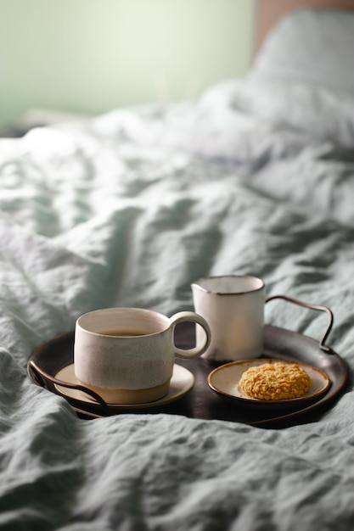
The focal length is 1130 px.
Operator: From the camera, how far is the mug rim @ (122, 310)? Measure in inches. Leave out the unit.
Robot: 41.3
Operator: At what distance from the camera does the ceramic mug @ (130, 352) appear? Measure in inches. Leave out the unit.
Robot: 38.5
Operator: how far away is the white ceramic saucer @ (173, 394) from the camera in this shot
Measure in inches. Leave out the unit.
Robot: 40.1
Operator: Tell me the distance between the camera and the oat cookie @ (275, 381). Measure in inches. Leave out the unit.
Robot: 40.0
Operator: Would you say the spot at pixel (44, 282) or the spot at pixel (280, 369) is farther from the camera?
Robot: spot at pixel (44, 282)
Operator: Would the tray @ (201, 369) be more than 17 in from the camera in this shot?
Robot: Yes
